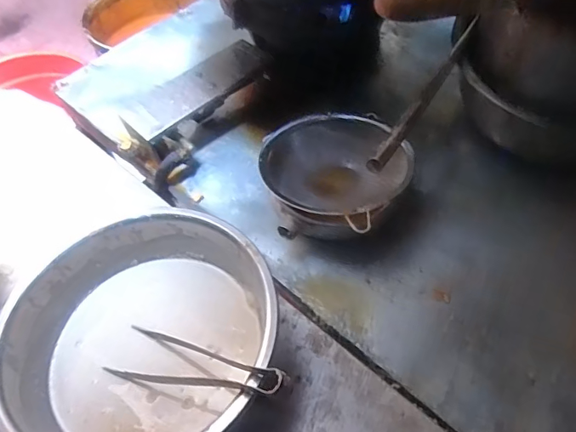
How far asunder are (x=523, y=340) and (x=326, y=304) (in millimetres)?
231

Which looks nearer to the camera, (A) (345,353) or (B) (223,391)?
(B) (223,391)

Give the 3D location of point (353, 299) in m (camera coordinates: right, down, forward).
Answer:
(0.082, 0.104, 0.591)

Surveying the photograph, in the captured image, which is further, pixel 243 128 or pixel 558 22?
pixel 243 128

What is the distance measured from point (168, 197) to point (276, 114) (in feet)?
0.745

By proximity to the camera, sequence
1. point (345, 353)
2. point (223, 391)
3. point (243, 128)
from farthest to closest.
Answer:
point (243, 128)
point (345, 353)
point (223, 391)

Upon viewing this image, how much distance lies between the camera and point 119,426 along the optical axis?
0.499m

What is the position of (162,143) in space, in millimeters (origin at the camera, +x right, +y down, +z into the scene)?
(-192, -112, 744)

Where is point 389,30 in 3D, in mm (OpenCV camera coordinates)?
(200, -365, 935)

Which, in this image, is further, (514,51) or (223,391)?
(514,51)

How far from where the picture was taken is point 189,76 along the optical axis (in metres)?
0.776

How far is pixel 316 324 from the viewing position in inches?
22.53

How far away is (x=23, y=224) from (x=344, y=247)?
558 mm

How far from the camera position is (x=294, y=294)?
59.5 centimetres

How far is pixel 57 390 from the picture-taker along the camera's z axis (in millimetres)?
518

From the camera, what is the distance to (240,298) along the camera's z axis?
55.6cm

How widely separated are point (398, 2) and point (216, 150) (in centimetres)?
53.3

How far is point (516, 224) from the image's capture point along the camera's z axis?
2.072ft

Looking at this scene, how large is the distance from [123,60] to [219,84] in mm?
281

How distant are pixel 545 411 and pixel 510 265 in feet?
0.560

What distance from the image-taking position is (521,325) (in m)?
0.550

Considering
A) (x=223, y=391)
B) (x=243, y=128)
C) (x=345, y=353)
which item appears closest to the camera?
(x=223, y=391)

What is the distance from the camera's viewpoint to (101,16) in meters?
1.263
